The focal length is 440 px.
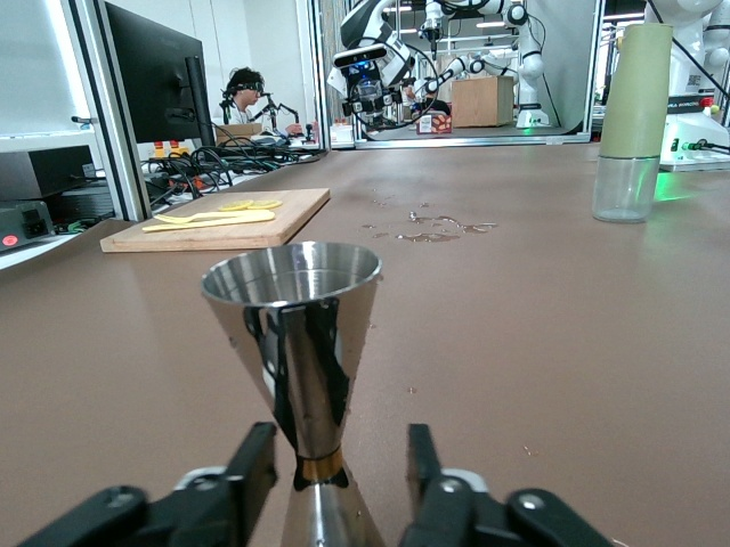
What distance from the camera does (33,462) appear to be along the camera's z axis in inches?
8.38

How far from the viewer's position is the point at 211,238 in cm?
54.7

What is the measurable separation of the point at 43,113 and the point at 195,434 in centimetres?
86.7

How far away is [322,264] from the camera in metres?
0.140

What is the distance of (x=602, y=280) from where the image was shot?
0.395m

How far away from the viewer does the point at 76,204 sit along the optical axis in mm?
717

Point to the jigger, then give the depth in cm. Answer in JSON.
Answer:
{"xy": [295, 307], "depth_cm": 10.1}

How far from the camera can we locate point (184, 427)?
0.233 m

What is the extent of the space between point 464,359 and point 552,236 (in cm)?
31.5

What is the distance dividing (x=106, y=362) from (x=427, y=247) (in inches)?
13.39

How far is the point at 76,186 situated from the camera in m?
0.760

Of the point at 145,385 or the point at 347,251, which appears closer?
the point at 347,251

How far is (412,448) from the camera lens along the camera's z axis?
139 millimetres

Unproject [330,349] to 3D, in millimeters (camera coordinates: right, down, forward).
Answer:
(-10, 18, 110)

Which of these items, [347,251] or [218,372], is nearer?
[347,251]

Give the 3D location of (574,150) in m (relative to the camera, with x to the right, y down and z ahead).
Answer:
(0.667, -0.415, 1.429)

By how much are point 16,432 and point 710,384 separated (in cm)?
38.1

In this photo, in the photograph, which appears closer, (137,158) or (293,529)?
(293,529)
